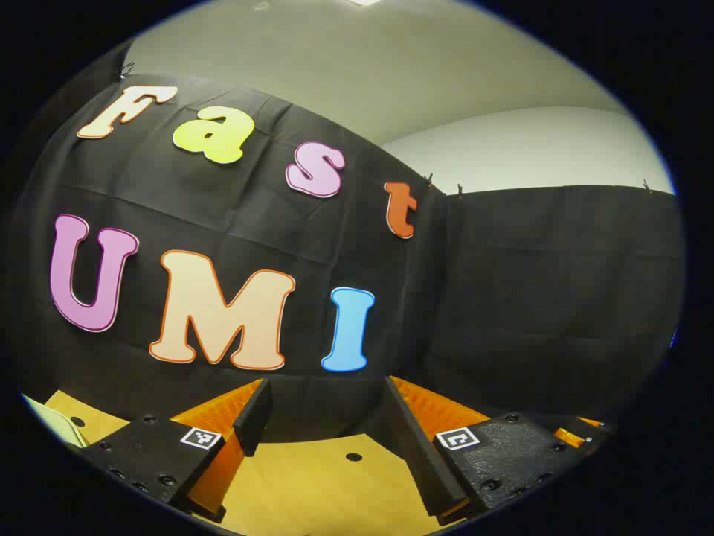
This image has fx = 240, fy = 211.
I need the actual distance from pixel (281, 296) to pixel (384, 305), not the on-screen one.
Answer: 300 mm
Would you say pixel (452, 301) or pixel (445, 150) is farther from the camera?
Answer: Pixel (445, 150)
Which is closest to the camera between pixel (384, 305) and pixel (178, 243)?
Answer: Pixel (178, 243)
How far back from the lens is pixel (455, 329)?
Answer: 693 mm
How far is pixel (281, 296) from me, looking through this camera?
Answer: 557 mm
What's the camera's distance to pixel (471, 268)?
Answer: 769 mm
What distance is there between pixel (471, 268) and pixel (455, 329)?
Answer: 248 mm
